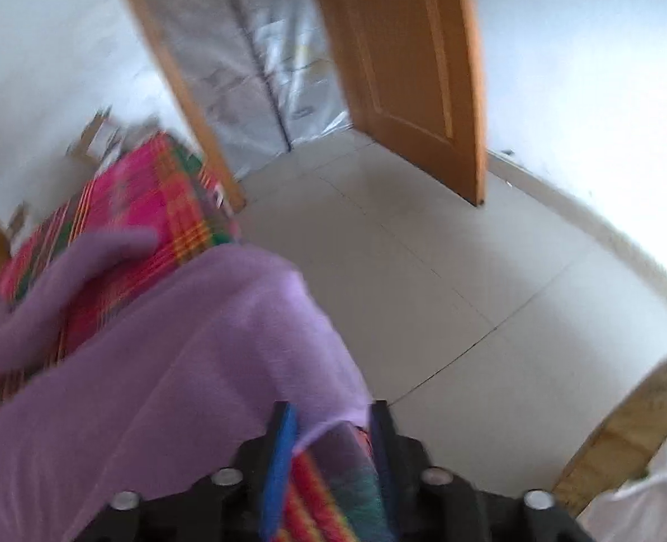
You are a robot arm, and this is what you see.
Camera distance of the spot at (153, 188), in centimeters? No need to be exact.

33

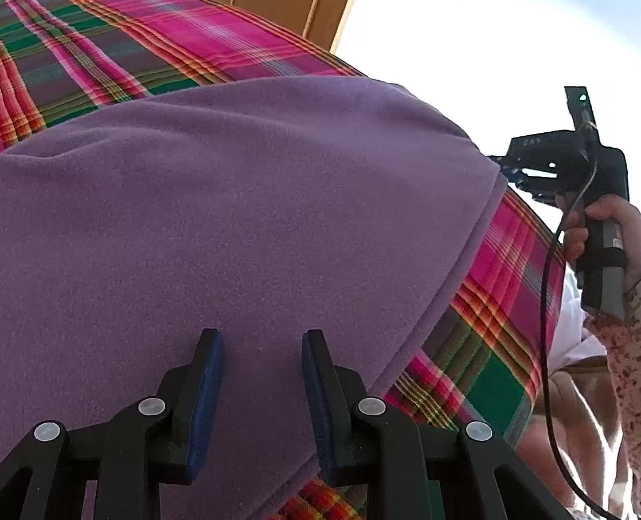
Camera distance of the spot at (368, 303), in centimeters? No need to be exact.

15

